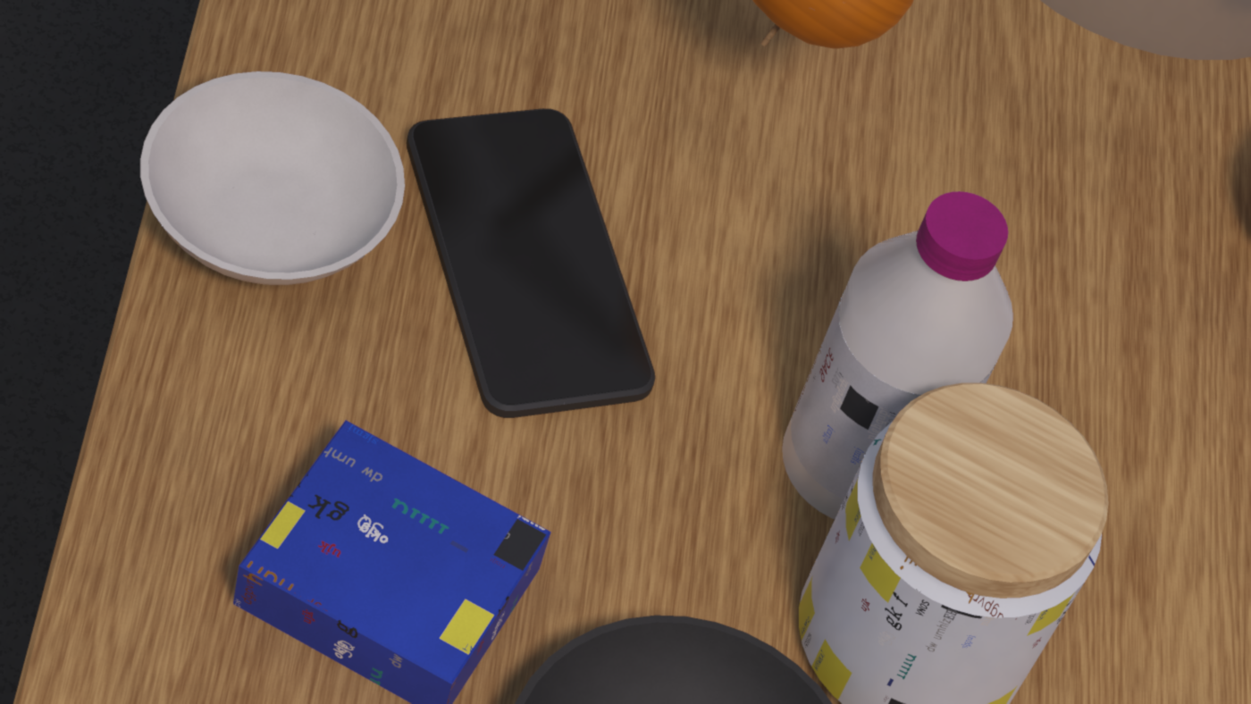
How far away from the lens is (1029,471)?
1014mm

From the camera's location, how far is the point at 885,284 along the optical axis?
3.420 ft

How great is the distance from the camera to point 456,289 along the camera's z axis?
1.148 metres

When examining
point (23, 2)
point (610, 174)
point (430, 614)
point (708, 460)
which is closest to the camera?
point (430, 614)

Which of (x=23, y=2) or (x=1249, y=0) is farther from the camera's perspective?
(x=23, y=2)

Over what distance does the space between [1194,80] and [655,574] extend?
1.234 ft

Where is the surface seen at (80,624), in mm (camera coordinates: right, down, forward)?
(-195, 98, 1041)

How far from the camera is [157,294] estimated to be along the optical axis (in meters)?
1.129

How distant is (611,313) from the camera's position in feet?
3.788

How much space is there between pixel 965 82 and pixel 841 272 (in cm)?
12.7

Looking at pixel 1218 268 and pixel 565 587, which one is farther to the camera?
pixel 1218 268

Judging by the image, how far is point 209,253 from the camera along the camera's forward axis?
1134mm

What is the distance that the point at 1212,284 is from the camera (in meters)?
1.233

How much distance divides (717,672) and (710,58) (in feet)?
1.020

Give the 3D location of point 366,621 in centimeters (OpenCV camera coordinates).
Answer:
(-9.2, 9.5, 103.0)

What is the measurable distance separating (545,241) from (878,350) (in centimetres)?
18.0

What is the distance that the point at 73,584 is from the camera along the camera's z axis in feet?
3.444

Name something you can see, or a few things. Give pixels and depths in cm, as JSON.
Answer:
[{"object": "phone", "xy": [529, 264], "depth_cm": 116.1}, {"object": "box", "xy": [390, 567], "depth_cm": 104.5}]
